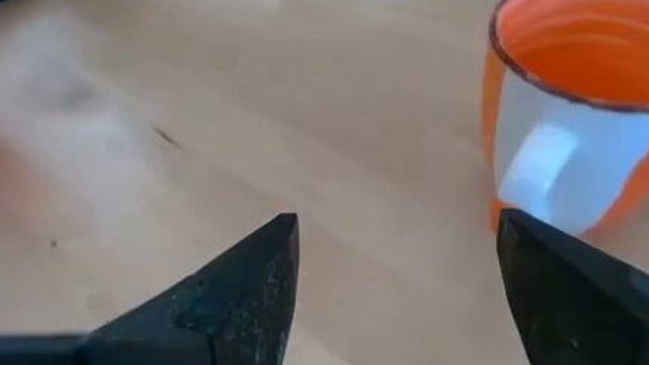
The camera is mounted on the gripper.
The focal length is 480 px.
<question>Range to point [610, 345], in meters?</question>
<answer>0.07 m</answer>
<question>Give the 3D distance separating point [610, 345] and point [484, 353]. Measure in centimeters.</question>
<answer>15 cm</answer>
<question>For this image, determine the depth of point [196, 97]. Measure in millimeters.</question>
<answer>341 mm</answer>
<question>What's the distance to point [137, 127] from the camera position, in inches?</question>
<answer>13 in</answer>
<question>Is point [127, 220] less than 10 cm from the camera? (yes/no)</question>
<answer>no</answer>
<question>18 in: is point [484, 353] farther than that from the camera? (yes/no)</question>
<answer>no</answer>
